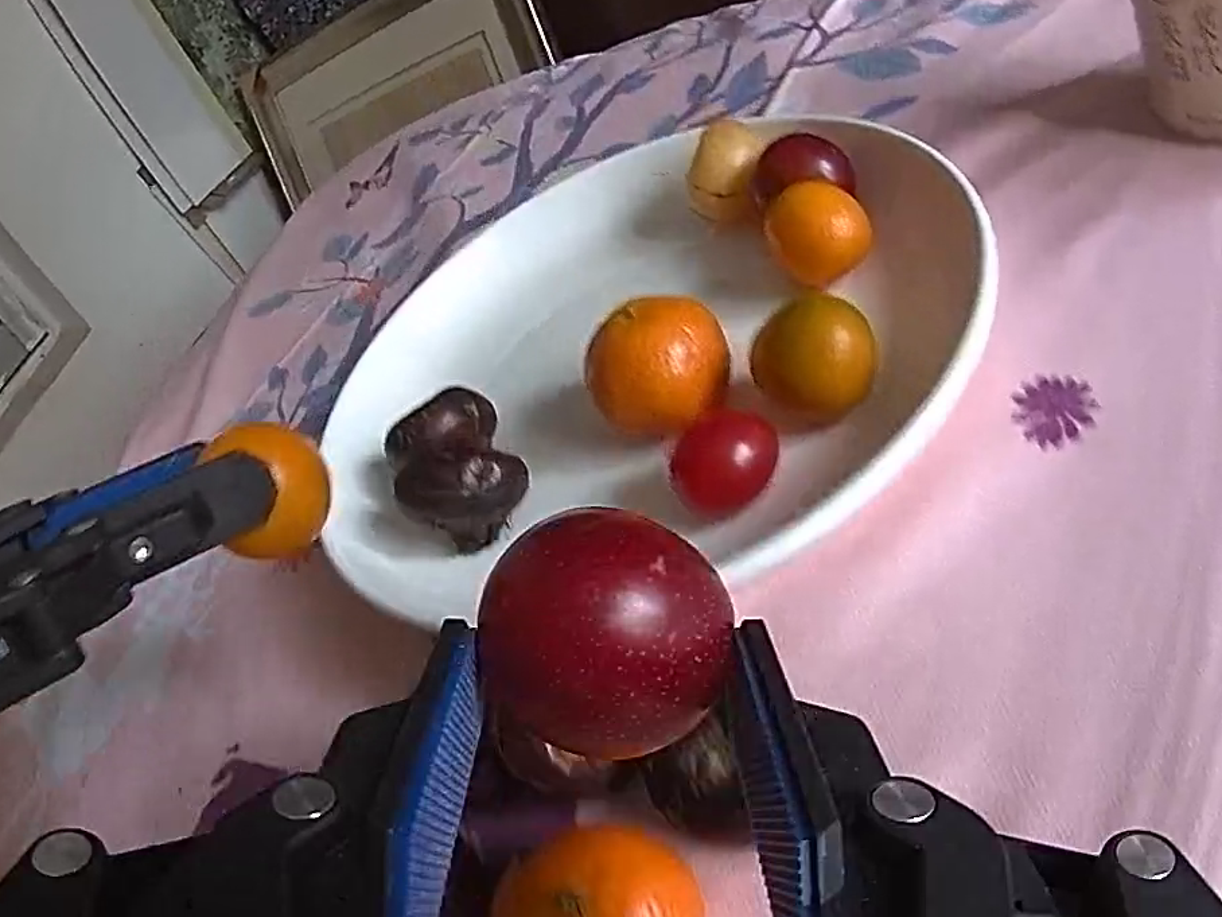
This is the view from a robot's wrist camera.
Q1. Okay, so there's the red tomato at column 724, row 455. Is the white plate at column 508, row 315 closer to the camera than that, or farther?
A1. farther

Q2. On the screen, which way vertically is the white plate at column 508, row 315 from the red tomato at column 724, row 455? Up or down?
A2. up

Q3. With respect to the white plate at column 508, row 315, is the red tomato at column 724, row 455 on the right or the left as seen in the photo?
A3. right

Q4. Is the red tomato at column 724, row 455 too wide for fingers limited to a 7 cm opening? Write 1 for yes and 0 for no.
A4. 0

